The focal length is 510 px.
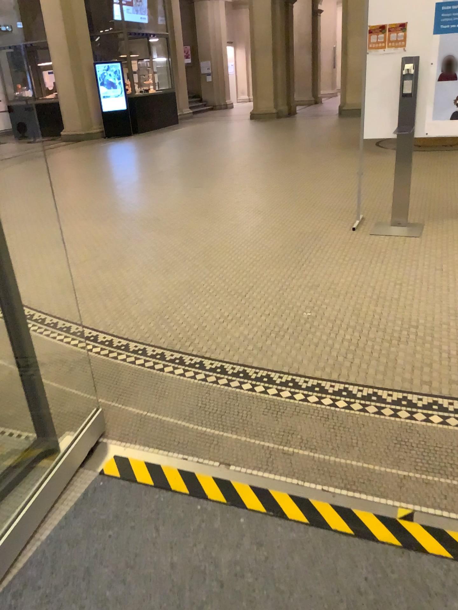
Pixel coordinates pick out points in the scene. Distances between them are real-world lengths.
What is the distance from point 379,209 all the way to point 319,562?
12.8 ft

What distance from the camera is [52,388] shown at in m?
2.47

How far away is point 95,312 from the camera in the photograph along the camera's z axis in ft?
10.6

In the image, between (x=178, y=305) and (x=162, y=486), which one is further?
(x=178, y=305)

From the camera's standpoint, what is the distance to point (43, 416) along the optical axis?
204cm

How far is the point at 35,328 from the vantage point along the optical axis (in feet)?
10.2

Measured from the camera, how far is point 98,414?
2092 millimetres

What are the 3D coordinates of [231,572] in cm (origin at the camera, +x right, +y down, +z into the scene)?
(1, 80, 148)

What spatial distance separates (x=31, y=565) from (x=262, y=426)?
957mm

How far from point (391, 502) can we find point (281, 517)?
36 centimetres

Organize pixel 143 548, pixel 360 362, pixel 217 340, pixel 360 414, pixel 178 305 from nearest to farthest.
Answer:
1. pixel 143 548
2. pixel 360 414
3. pixel 360 362
4. pixel 217 340
5. pixel 178 305

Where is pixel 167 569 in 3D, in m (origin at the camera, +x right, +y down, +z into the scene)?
(-0.18, 0.81, 1.50)

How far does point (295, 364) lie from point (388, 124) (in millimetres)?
2613

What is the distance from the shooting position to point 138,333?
9.55 feet

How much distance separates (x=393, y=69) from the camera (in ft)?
13.1

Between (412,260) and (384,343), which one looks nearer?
(384,343)

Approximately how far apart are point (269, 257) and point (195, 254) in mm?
608

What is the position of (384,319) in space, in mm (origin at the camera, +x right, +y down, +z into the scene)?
(880, 118, 2850)

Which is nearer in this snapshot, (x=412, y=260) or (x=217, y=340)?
(x=217, y=340)

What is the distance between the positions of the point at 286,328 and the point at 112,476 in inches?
51.9

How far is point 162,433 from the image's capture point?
2.08 metres

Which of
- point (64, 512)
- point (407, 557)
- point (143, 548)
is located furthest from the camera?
point (64, 512)

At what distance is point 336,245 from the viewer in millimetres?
4090
